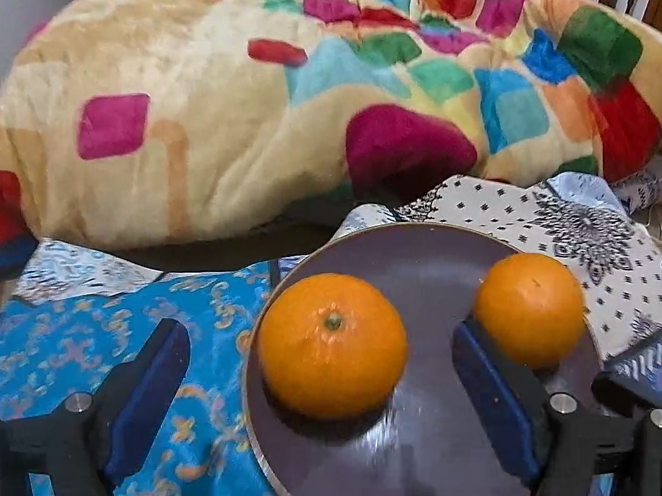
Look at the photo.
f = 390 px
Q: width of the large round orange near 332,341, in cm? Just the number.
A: 6.3
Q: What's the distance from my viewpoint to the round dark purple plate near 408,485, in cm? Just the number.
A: 14.5
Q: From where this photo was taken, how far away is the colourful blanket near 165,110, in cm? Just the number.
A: 38.9
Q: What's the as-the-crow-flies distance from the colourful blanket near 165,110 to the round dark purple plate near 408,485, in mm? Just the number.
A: 406
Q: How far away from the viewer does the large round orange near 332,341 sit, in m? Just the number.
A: 0.147
